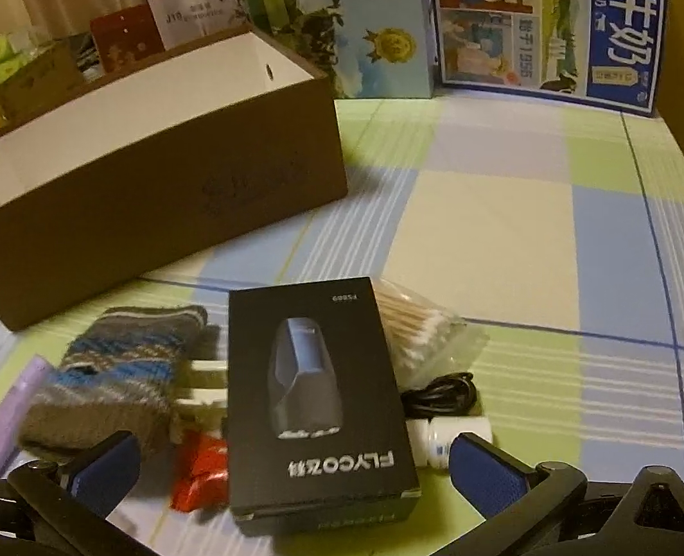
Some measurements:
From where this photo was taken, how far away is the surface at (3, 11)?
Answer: 139 centimetres
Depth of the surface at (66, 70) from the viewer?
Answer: 118 centimetres
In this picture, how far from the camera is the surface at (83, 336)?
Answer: 29 centimetres
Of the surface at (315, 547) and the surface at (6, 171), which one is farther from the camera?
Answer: the surface at (6, 171)
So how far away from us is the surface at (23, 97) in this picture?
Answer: 101 centimetres
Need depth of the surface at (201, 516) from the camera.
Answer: 24 centimetres
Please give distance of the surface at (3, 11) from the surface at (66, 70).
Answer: 76 centimetres
